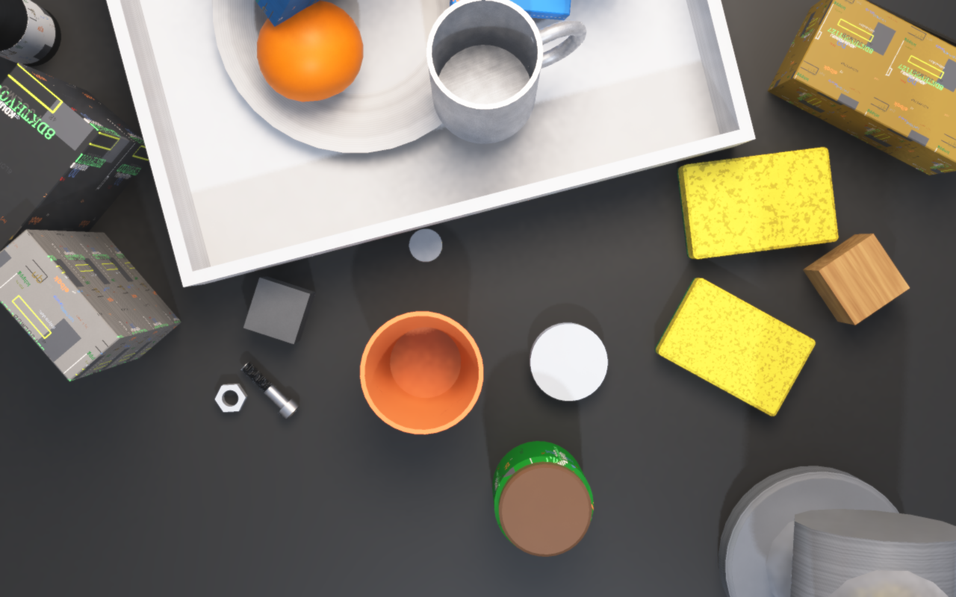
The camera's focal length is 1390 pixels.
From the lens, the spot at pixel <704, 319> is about 99.7 cm away.
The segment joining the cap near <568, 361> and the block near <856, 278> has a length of 21.0 cm.
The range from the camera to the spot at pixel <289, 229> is 101.5 cm.
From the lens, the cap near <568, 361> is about 100.3 cm away.
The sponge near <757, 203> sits 98.7 cm from the camera.
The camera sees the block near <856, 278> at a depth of 97.6 cm.
